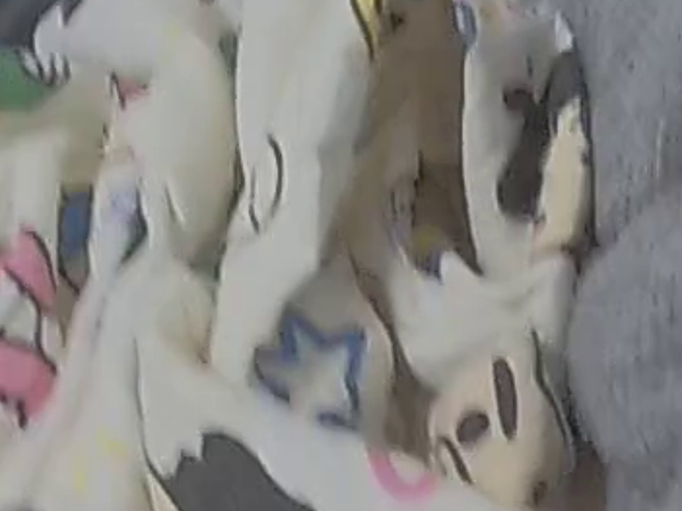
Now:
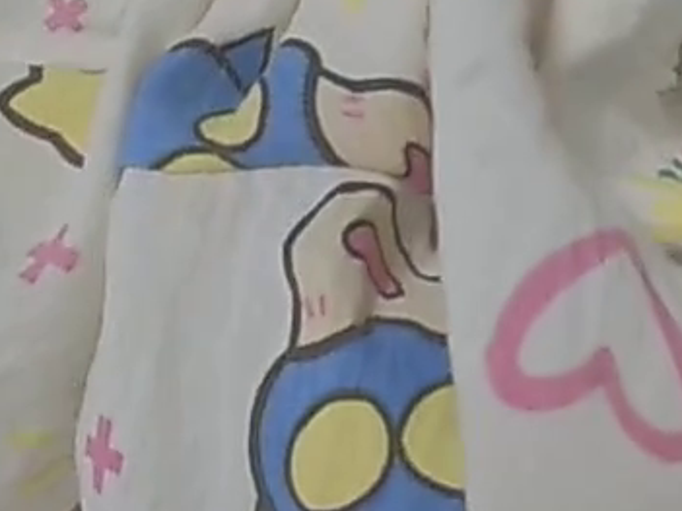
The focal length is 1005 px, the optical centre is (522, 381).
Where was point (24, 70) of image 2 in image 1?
out of view
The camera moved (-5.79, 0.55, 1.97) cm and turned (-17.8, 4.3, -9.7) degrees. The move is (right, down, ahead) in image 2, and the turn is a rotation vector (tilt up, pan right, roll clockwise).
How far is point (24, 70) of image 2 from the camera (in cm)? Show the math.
In image 1: out of view, so can't triangulate
Depth ≈ 12.2 cm
